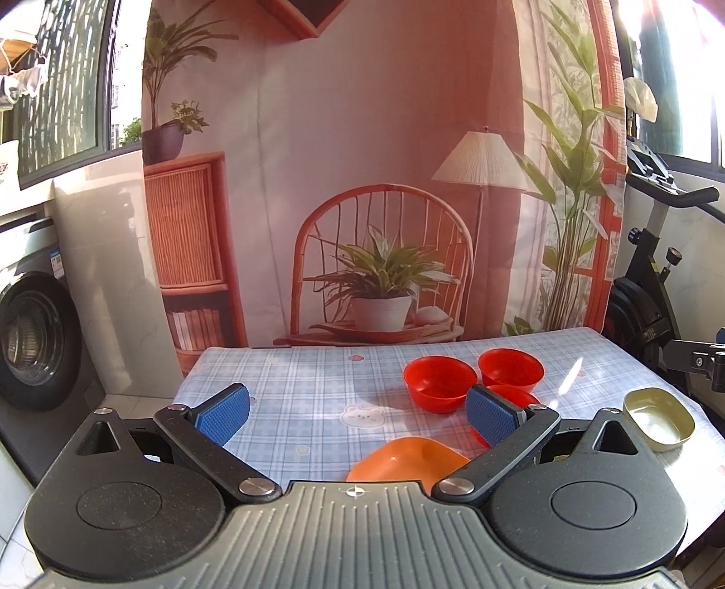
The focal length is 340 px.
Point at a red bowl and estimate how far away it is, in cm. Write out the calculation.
Location: (439, 383)
Edges: (406, 384), (475, 384)
Apparent span = 475 − 406 = 69 px
Physical span ≈ 11.0 cm
Distance = focal length × physical span / apparent span = 340 × 11.0 / 69 = 54.2 cm
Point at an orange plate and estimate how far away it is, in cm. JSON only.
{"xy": [403, 459], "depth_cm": 39.9}
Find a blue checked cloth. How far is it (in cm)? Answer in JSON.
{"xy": [326, 407], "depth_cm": 52.0}
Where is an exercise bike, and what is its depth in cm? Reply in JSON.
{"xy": [640, 321], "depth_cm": 77.3}
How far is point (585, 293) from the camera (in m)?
0.811
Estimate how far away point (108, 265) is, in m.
1.022
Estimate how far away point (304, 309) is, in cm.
77.1
